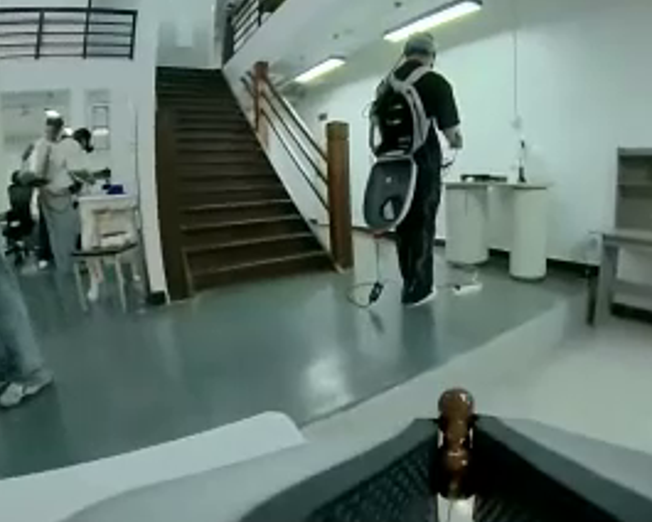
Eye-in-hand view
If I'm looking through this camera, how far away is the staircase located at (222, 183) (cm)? 394.5 centimetres.
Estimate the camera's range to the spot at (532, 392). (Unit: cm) 164.2 centimetres.
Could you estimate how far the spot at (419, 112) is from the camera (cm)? 197.1 centimetres.
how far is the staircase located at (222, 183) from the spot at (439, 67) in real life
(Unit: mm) 2596 millimetres.
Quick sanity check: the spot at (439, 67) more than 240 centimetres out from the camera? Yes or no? Yes.
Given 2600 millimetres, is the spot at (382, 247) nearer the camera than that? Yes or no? No.
